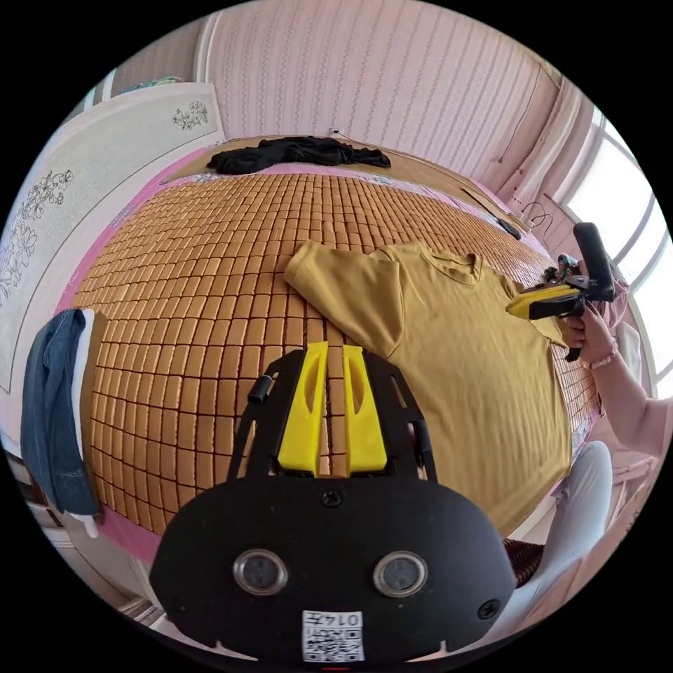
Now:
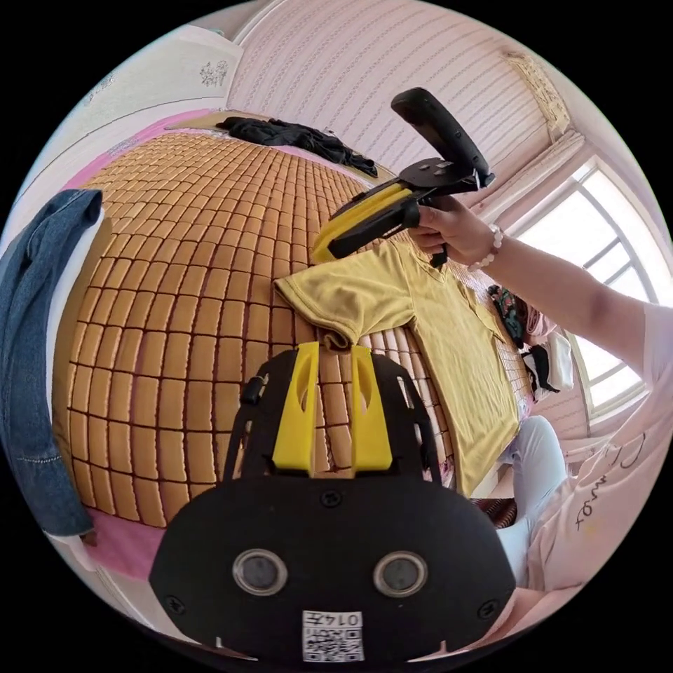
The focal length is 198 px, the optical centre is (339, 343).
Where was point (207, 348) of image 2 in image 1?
[159, 418]
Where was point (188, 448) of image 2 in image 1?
[151, 484]
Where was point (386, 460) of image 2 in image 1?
on the gripper
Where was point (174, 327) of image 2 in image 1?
[142, 400]
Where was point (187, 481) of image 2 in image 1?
[151, 504]
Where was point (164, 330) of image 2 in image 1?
[137, 402]
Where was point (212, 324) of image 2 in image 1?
[162, 398]
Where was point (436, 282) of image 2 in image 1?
[461, 286]
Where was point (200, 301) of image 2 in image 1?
[156, 378]
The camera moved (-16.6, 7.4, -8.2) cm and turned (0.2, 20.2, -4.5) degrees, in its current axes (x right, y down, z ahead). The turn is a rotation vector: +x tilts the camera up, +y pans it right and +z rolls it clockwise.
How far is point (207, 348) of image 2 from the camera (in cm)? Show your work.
In image 1: (159, 418)
Lens distortion: too large to triangulate
Depth ≈ 17.3 cm
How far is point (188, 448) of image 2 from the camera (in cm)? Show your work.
In image 1: (151, 484)
Lens distortion: too large to triangulate
Depth ≈ 12.9 cm
